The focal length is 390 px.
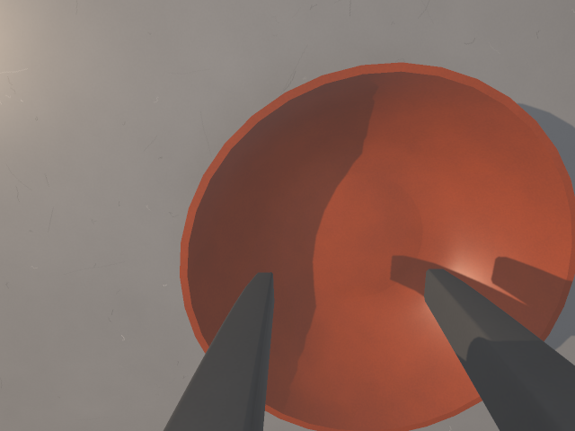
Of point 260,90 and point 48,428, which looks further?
point 48,428

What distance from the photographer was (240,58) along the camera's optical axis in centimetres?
17.7

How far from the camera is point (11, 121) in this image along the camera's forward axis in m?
0.181

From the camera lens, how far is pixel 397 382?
0.633ft

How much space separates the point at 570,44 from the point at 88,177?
237 mm

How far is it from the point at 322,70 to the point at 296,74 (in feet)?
0.040

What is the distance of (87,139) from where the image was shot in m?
0.184

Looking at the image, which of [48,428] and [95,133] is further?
[48,428]

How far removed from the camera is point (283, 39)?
0.176m

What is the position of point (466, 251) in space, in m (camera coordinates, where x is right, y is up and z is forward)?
(0.090, -0.018, 0.195)

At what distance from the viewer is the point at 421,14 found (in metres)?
0.175

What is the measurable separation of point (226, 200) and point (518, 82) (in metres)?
0.149

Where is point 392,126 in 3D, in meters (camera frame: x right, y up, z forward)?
(0.046, 0.039, 0.171)

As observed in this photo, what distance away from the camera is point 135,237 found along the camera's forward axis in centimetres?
19.9

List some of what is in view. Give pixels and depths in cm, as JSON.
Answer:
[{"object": "bowl", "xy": [371, 233], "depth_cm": 20.0}]

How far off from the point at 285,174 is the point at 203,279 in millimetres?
60

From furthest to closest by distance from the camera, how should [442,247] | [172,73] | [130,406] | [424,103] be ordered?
[130,406]
[442,247]
[172,73]
[424,103]

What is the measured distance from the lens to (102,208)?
0.637ft
